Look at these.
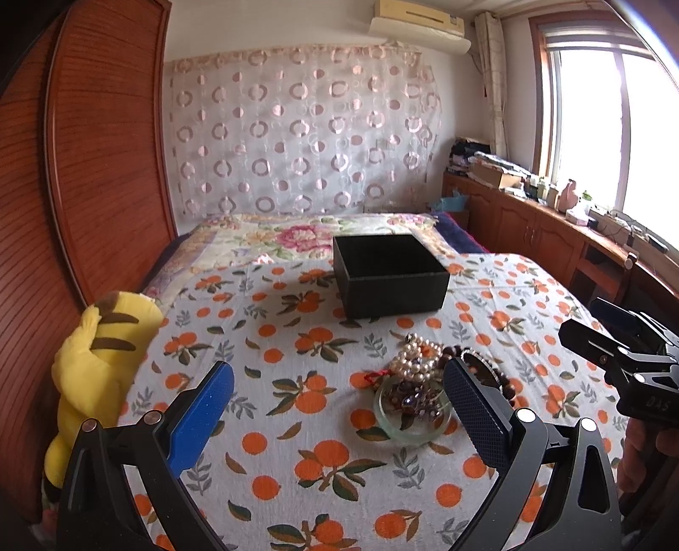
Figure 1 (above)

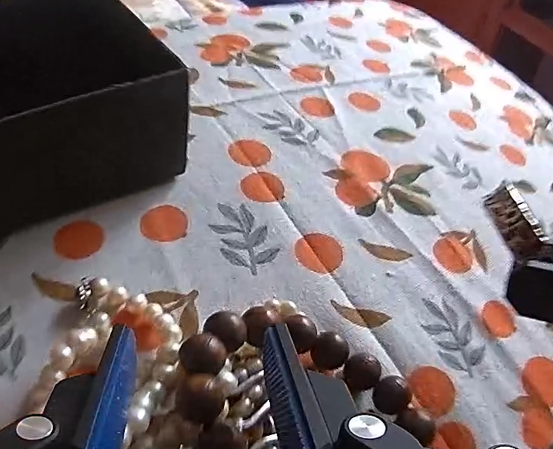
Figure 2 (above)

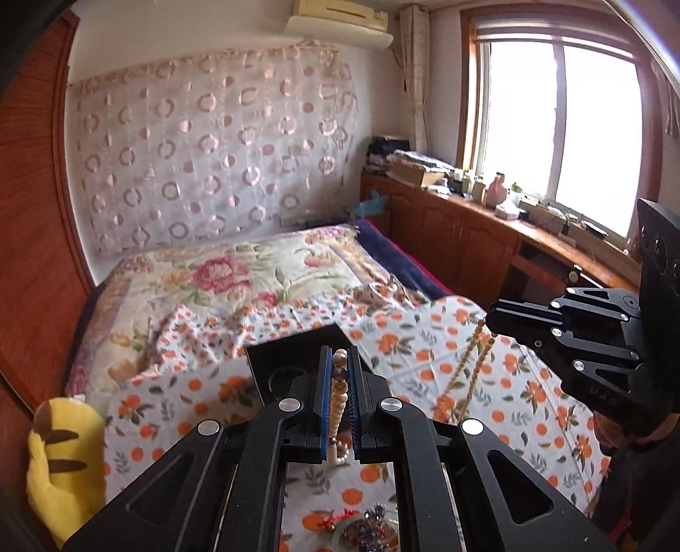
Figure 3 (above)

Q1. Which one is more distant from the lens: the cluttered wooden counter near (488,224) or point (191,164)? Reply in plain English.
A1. Between the cluttered wooden counter near (488,224) and point (191,164), the one lying at greater depth is point (191,164).

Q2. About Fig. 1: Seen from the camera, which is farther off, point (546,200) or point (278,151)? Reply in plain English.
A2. Between point (546,200) and point (278,151), the one lying at greater depth is point (278,151).

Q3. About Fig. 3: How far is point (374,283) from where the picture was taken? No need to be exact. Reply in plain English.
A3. Along the camera's viewing axis, point (374,283) is 94 centimetres out.

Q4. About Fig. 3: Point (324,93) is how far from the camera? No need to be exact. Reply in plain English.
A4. Measured from the camera, point (324,93) is 164 centimetres away.

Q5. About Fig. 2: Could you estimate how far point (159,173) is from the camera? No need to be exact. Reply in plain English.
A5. The distance between the lens and point (159,173) is 20 centimetres.

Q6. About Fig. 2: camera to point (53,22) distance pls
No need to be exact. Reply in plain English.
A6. Measured from the camera, point (53,22) is 23 centimetres away.

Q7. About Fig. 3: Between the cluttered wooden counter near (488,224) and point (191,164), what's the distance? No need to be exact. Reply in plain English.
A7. The distance of the cluttered wooden counter near (488,224) from point (191,164) is about 198 centimetres.

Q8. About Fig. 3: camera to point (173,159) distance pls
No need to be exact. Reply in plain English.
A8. Looking through the camera, point (173,159) is about 142 centimetres away.

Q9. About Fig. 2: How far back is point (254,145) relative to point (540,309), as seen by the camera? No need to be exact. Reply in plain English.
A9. Point (254,145) sits deeper in the scene than point (540,309), by 12 centimetres.

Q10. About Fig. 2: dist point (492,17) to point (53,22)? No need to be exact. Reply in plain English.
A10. Between point (492,17) and point (53,22), the distance is 126 centimetres.

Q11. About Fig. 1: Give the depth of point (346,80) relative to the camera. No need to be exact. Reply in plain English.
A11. Seen from the camera, point (346,80) lies at a depth of 157 centimetres.

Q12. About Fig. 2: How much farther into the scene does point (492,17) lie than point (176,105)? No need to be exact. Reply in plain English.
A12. Seen from the camera, point (492,17) lies further off than point (176,105) by about 97 centimetres.

